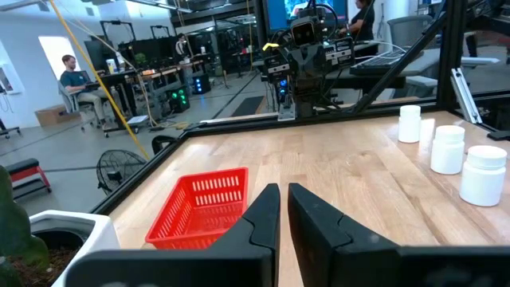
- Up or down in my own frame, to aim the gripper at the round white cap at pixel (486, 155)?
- You'd move down.
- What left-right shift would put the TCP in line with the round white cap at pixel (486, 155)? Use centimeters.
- From here, 26.5 cm right.
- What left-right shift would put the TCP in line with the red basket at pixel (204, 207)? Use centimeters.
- From here, 9.5 cm left.
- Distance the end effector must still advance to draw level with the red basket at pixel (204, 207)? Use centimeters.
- 25.6 cm along the approach axis.
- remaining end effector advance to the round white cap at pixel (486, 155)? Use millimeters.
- 189 mm more.
